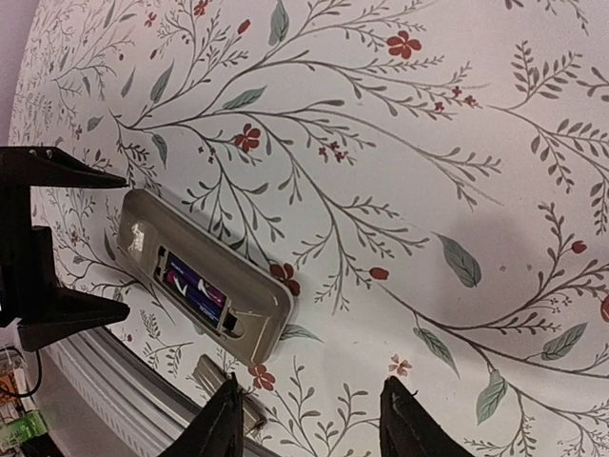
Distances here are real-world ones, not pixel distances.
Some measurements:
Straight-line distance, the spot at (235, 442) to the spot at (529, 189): 13.6 centimeters.
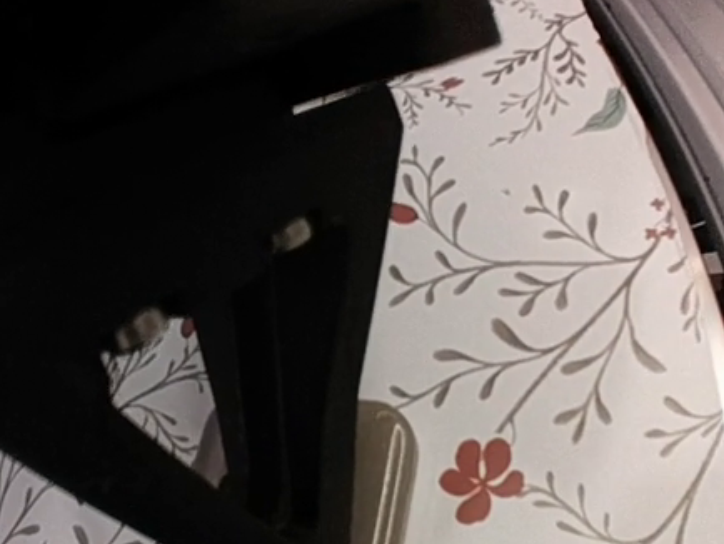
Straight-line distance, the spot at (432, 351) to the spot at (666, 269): 6.5 centimeters.
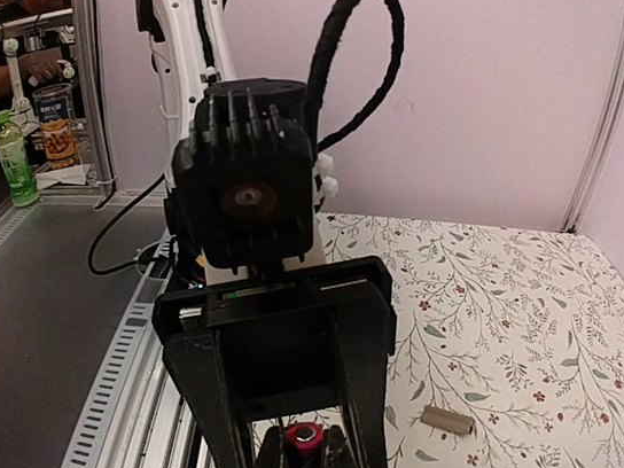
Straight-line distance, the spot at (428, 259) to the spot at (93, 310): 52.1 centimeters.
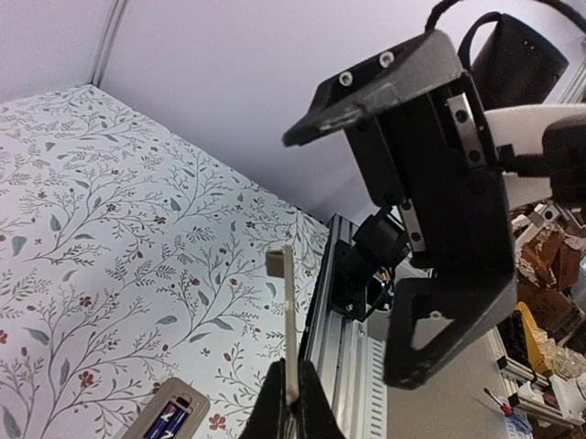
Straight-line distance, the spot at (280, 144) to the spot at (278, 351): 46.0 centimeters.
